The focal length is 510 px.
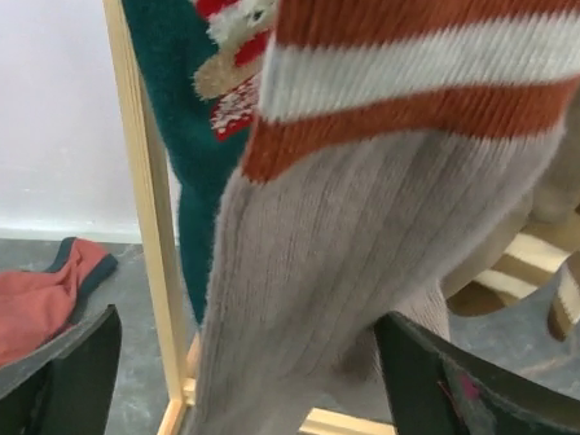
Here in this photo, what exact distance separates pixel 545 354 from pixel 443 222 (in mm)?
533

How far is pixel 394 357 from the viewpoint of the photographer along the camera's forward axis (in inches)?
5.19

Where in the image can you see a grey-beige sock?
[335,264]

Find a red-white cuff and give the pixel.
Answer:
[387, 78]

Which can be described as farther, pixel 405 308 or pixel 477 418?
pixel 405 308

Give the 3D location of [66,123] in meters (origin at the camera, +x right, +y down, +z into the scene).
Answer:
(-0.244, -0.103, 0.544)

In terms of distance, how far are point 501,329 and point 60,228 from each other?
54.9cm

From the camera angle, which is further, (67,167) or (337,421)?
(67,167)

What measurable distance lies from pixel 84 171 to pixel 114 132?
68 millimetres

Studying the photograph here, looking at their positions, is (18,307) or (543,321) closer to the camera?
(18,307)

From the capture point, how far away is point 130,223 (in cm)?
63.3

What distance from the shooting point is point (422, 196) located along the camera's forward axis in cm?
11.7

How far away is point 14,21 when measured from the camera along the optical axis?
470 millimetres

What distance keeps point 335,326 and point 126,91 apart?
16.6 centimetres

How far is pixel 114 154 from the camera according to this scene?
573mm

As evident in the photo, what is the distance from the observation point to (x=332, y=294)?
0.124m

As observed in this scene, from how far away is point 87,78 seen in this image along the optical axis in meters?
0.511

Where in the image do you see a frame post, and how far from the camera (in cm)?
(148, 201), 28.5 cm

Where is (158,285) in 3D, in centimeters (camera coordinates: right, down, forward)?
(-8.9, 4.6, 33.5)

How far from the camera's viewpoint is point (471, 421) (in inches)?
3.38
